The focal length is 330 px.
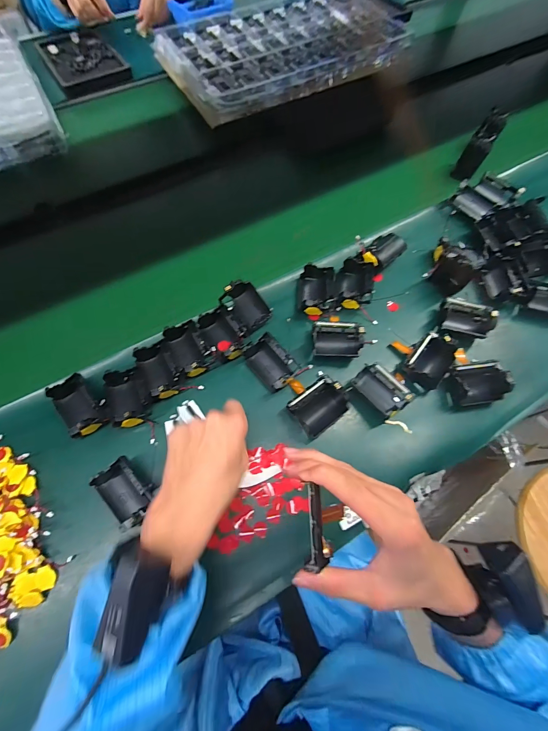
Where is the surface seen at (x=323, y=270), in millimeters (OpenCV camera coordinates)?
(74, -144, 498)

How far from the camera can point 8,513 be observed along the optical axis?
36.9 cm

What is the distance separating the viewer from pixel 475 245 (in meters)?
0.554

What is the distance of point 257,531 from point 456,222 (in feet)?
1.934

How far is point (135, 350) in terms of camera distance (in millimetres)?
428

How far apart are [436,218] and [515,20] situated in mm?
942

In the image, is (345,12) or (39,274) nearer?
(39,274)

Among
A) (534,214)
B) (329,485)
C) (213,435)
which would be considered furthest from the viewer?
(534,214)

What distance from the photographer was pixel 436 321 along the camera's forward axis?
0.512 metres

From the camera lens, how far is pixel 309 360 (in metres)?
0.471

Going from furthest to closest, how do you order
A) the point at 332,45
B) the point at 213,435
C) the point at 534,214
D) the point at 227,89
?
the point at 332,45 > the point at 227,89 > the point at 534,214 > the point at 213,435

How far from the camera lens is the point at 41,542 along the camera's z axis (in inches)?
14.66

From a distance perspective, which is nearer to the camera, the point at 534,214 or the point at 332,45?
the point at 534,214

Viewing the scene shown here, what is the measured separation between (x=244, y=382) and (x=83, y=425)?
0.670 ft

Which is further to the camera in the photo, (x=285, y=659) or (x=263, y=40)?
(x=263, y=40)

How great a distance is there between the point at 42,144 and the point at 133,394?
54.5 cm

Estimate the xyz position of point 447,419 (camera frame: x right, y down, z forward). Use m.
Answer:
(0.234, 0.073, 0.450)

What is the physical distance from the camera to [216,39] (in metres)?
0.698

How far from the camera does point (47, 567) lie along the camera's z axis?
0.363 m

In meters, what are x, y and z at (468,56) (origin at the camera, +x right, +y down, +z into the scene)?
(0.624, -0.997, 1.060)

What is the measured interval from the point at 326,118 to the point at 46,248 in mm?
605

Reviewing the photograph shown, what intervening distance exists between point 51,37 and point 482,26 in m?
1.239

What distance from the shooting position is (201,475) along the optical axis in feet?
0.973
